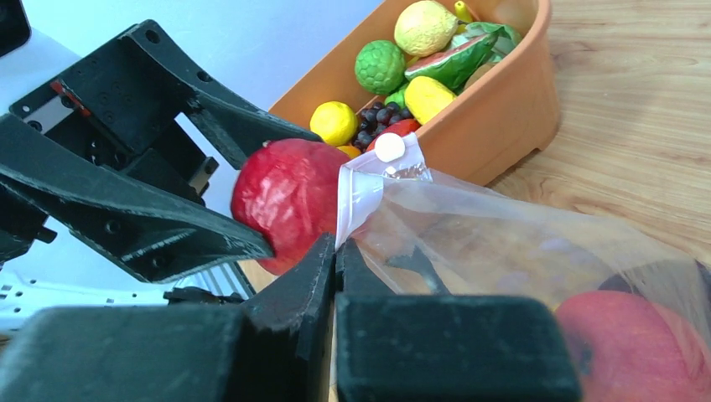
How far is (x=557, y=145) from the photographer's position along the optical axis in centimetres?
42.8

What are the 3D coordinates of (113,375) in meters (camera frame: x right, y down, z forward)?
(-0.020, 0.015, 0.030)

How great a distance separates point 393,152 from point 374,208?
0.089ft

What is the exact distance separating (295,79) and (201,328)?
32.49 inches

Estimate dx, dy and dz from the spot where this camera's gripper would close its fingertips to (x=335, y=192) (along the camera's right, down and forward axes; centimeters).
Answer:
(-0.2, -2.1, 1.9)

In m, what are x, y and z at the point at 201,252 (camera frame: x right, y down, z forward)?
(-0.077, 0.027, 0.184)

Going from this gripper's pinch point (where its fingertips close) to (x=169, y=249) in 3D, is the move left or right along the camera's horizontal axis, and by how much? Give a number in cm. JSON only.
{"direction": "left", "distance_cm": 8.9}

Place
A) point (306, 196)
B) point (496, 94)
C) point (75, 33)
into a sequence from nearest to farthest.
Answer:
1. point (306, 196)
2. point (496, 94)
3. point (75, 33)

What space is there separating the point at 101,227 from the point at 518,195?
0.408 metres

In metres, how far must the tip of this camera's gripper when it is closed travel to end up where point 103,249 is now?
0.115

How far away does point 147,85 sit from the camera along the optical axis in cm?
20.1

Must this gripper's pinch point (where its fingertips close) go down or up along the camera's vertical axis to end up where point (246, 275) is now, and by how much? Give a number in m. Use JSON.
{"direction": "down", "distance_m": 0.127}

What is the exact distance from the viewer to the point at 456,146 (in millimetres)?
362

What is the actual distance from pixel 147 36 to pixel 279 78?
2.013ft

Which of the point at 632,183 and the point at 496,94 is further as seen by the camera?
the point at 632,183

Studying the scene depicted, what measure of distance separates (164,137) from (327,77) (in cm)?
37.2

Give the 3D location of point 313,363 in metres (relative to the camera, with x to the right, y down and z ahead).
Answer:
(-0.007, 0.032, 0.069)

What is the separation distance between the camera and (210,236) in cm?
16.6

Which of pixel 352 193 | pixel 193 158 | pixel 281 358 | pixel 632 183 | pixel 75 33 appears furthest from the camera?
pixel 75 33

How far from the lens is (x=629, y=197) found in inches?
13.97

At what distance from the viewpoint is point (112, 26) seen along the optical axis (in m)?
0.595

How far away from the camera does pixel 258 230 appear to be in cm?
16.7

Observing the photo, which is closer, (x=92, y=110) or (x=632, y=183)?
(x=92, y=110)

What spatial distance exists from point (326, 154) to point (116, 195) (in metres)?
0.094

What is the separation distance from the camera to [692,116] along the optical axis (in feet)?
1.171

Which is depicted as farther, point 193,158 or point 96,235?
point 193,158

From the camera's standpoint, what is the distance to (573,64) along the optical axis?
468mm
